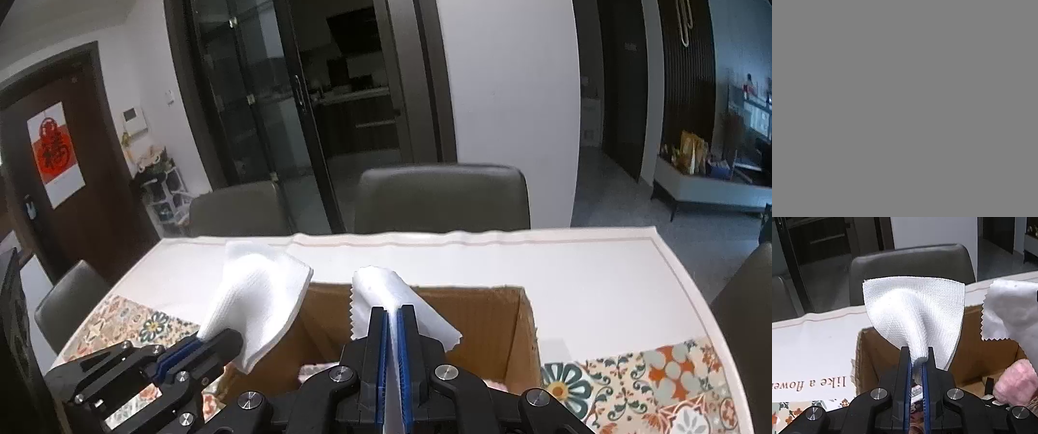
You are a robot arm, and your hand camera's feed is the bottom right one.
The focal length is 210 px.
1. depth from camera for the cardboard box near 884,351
Approximately 0.26m.
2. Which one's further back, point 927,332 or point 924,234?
Farther: point 924,234
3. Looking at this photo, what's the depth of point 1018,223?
About 2.15m.
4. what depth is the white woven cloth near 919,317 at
About 0.14m.
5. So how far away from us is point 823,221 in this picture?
About 2.68m from the camera.
